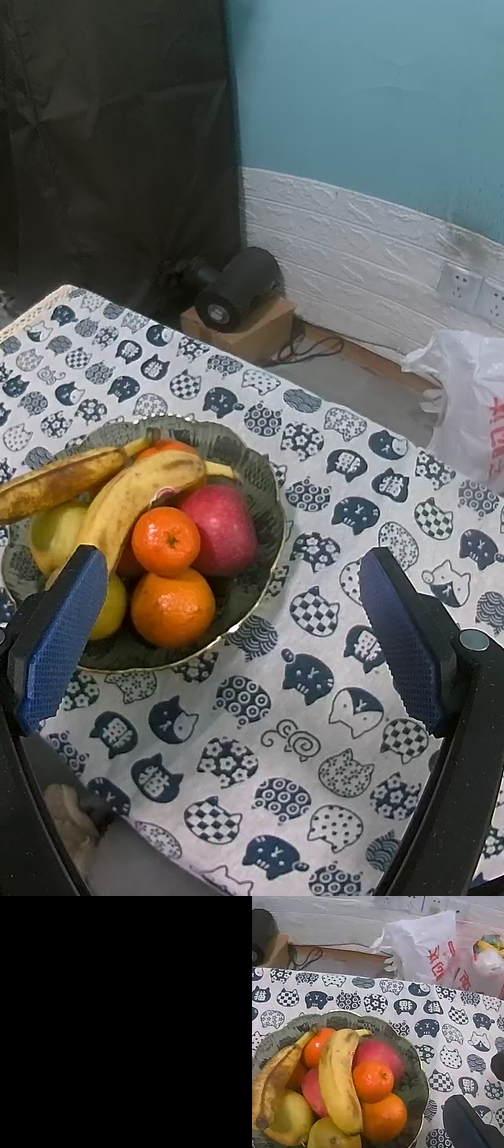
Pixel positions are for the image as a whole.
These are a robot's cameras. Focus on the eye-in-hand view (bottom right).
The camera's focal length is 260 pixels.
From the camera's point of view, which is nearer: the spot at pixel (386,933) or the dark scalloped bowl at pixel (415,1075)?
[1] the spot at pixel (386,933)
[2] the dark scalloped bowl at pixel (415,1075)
2
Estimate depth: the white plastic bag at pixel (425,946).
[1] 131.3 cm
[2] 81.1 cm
2
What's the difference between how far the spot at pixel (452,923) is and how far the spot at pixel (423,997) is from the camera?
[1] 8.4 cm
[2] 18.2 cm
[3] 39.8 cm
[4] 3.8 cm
3
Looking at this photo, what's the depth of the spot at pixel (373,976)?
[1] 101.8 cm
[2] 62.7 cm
1
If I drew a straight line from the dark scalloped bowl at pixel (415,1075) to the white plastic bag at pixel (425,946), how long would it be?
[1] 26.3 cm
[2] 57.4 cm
2
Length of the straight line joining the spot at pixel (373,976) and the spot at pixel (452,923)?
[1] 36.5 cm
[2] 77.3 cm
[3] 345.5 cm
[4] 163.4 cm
1
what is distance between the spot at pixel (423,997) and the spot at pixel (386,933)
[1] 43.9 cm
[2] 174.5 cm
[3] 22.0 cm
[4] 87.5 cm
1
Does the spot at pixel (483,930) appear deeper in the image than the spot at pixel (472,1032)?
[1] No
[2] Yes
2
